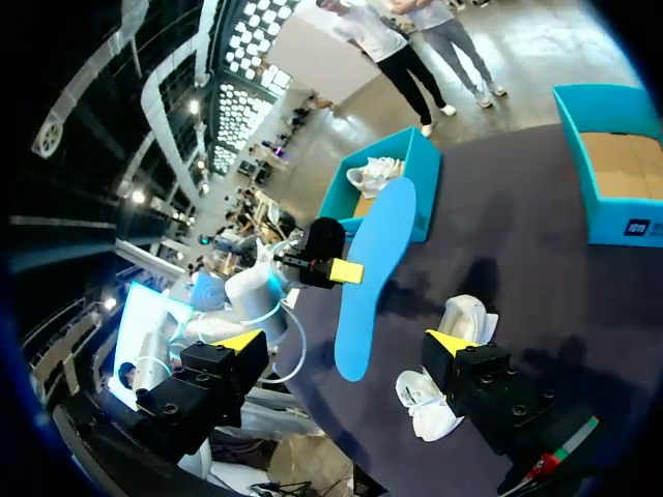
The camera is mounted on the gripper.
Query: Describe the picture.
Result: A fisheye wrist-camera view shows a robot gripper over a dark table with white shoes, a blue insole and teal boxes, with people standing nearby in a large hall.
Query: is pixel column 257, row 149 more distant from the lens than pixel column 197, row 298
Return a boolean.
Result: true
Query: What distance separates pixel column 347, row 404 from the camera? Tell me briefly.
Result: Looks like 51 centimetres.
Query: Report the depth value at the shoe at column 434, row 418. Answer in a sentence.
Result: It's about 28 centimetres away.
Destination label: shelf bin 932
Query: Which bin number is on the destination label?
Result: The label says bin 932.
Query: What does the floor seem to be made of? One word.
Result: Concrete
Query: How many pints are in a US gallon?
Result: There are 8 pints in a US gallon.
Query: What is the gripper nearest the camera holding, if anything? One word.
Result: Nothing
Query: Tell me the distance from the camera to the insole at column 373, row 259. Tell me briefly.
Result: Roughly 24 centimetres.
